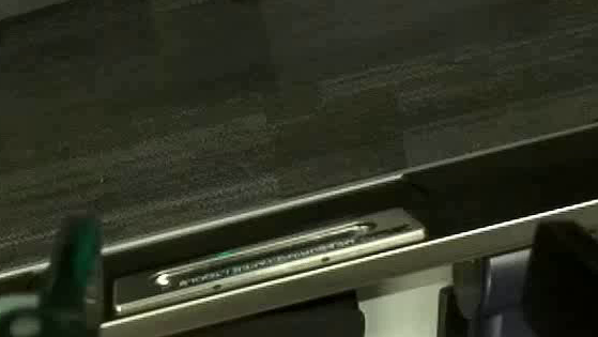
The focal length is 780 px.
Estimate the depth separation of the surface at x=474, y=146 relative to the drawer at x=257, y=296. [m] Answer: 1.01 m
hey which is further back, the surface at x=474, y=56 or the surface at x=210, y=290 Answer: the surface at x=474, y=56
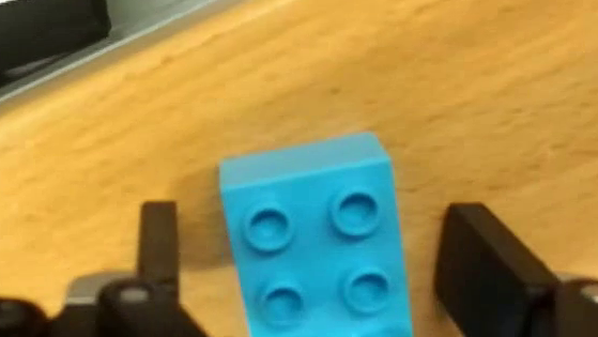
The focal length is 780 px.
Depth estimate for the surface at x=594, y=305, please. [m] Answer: 0.13 m
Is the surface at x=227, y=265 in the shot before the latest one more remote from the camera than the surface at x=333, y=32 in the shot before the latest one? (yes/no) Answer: no
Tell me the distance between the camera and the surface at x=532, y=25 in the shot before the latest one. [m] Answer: 1.50 m
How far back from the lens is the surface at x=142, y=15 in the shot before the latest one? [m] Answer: 1.35 m
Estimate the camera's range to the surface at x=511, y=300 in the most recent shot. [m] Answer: 0.14 m
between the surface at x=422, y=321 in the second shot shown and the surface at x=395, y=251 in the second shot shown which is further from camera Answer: the surface at x=422, y=321 in the second shot shown
